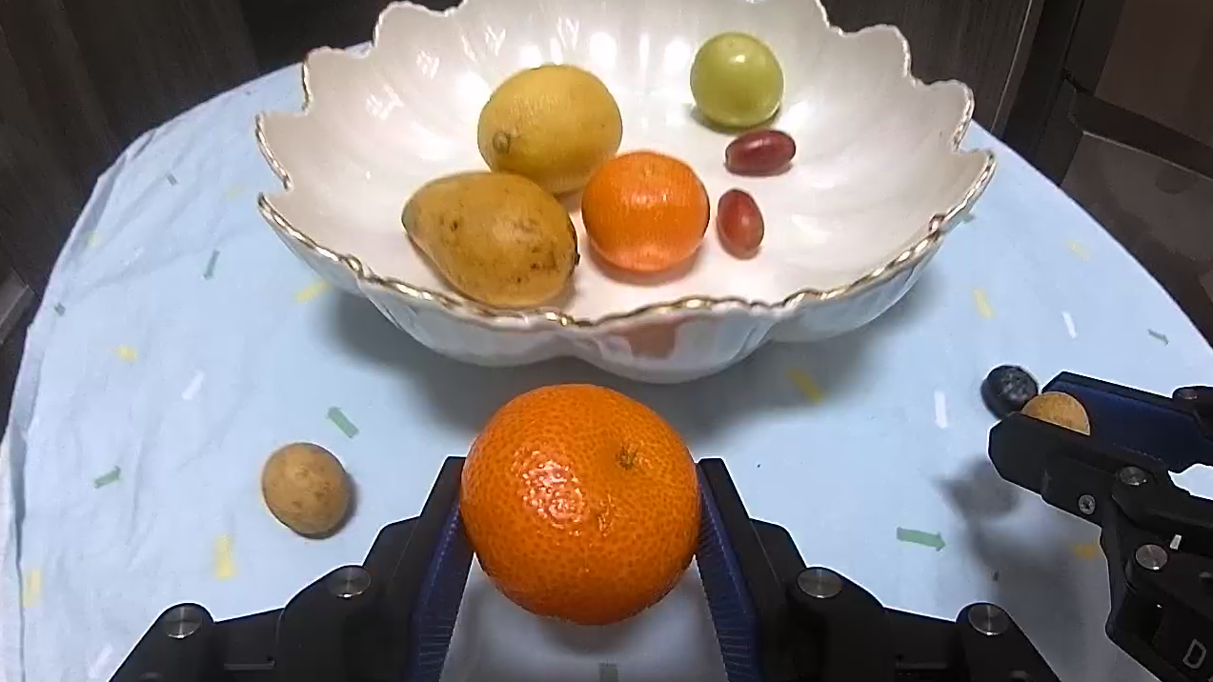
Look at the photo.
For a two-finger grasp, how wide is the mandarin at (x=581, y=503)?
about 0.042 m
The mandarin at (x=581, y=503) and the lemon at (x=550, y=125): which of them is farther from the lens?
the lemon
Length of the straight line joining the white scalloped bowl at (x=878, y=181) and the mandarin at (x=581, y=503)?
about 0.200 m
